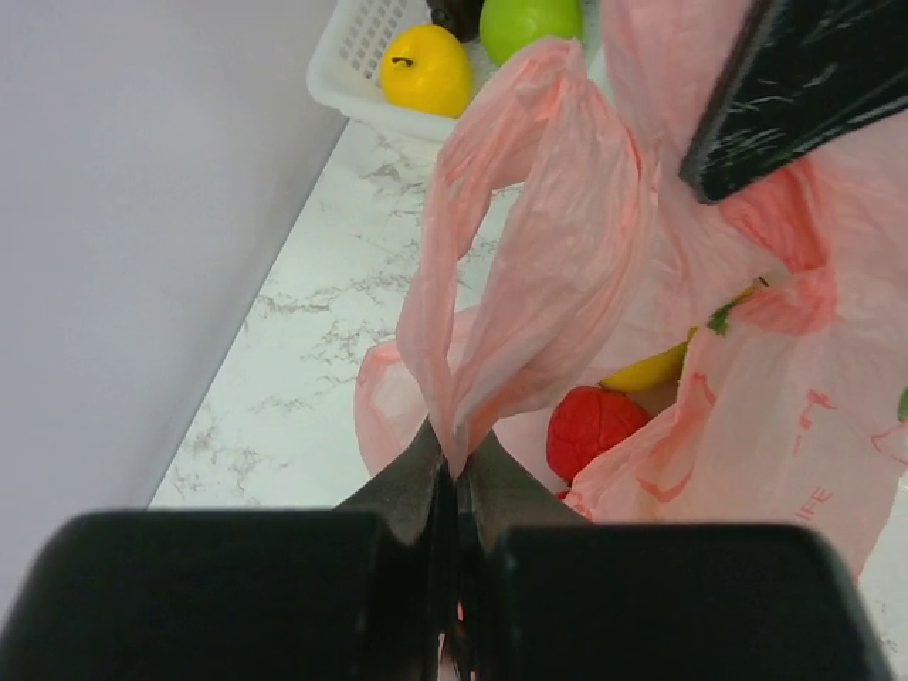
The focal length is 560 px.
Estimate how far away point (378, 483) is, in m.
0.091
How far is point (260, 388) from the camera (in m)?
0.558
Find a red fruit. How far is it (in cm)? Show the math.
Pixel: (593, 419)
Opposite edges: (546, 455), (623, 395)
Span in the image = sqrt((623 - 546)^2 + (455 - 395)^2) = 98 px
Physical span: about 6.3 cm
Depth = focal length * physical span / span in the image = 560 * 6.3 / 98 = 36.0 cm
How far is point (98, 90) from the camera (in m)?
0.424
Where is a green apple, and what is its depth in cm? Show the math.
Pixel: (512, 24)
Opposite edges: (480, 32), (582, 32)
Span in the image = 582 - 480 = 102 px
Physical span: about 7.9 cm
Depth = focal length * physical span / span in the image = 560 * 7.9 / 102 = 43.4 cm
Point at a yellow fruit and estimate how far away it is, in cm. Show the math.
Pixel: (427, 77)
Opposite edges: (383, 58), (472, 78)
Span in the image = sqrt((472 - 383)^2 + (78 - 58)^2) = 91 px
Physical span: about 7.6 cm
Depth = focal length * physical span / span in the image = 560 * 7.6 / 91 = 46.8 cm
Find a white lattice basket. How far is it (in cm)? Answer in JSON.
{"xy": [342, 77], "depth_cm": 47.9}
